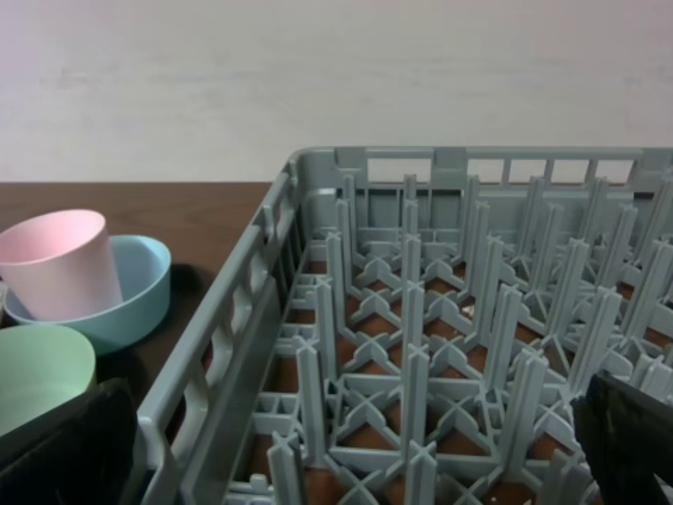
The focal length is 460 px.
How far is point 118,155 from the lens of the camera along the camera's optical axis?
2.097 feet

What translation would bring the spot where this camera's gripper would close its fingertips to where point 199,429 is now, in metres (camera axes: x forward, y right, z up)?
(0.119, -0.066, -0.049)

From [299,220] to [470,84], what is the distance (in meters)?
0.28

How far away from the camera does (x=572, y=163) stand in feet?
1.86

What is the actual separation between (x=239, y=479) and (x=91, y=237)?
191 mm

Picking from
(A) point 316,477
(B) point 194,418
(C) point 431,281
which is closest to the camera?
(B) point 194,418

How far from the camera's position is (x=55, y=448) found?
72mm

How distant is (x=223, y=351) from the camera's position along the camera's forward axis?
0.834 ft

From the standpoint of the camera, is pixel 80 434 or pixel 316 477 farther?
pixel 316 477

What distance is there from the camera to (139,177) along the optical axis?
653mm

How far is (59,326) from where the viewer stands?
30.3 centimetres

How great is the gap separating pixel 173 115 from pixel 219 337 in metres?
0.44

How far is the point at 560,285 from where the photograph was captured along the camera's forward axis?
31.8 cm

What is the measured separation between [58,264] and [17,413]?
0.10 meters

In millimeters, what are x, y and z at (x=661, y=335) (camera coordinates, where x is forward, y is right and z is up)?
(334, 246, -63)

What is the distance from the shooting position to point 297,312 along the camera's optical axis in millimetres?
374

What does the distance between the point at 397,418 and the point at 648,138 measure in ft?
1.65

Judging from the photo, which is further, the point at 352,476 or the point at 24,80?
the point at 24,80

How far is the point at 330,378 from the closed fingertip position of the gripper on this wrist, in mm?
209

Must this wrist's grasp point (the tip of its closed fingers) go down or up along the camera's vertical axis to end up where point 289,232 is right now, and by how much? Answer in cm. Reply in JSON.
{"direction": "up", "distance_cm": 5.2}

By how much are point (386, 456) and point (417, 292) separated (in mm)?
91

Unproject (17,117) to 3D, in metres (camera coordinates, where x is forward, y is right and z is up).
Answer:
(0.627, -0.435, 0.185)

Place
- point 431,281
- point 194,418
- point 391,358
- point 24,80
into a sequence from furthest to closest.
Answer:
point 24,80 > point 431,281 > point 391,358 > point 194,418

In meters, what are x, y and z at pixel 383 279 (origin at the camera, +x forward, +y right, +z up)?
(0.400, 0.042, -0.024)

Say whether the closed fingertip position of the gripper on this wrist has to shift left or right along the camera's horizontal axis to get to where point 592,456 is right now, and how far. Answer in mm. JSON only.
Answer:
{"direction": "right", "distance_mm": 50}

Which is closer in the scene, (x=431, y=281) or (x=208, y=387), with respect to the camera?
(x=208, y=387)

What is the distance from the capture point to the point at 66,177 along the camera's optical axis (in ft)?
2.18
